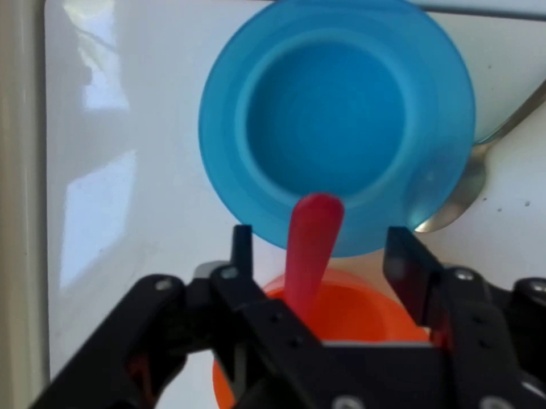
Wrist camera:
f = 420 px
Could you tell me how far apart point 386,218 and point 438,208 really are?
~0.025 m.
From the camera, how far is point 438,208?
~0.212 m.
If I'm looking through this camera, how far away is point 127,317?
~0.099 m.
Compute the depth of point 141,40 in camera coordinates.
~0.226 m.
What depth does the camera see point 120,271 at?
~0.260 m.
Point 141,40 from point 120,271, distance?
~0.141 m.
